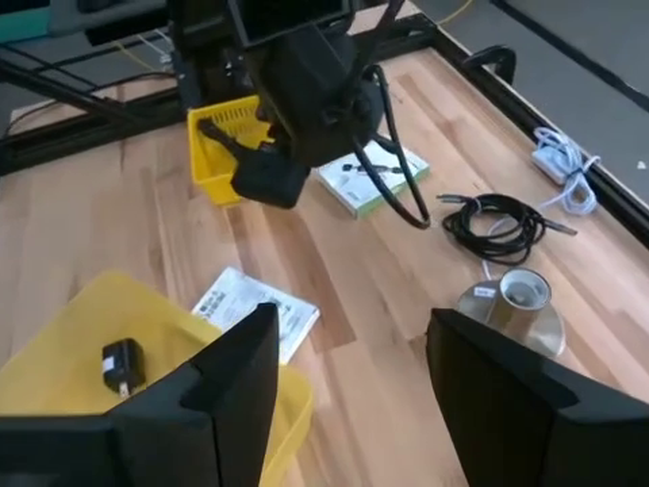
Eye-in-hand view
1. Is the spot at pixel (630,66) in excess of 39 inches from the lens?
Yes.
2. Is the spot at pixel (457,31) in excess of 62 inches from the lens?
Yes.
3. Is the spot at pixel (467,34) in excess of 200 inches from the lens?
No.
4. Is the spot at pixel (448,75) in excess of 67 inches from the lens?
No.
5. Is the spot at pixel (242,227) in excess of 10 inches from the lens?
Yes.
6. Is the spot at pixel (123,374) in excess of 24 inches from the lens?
No.
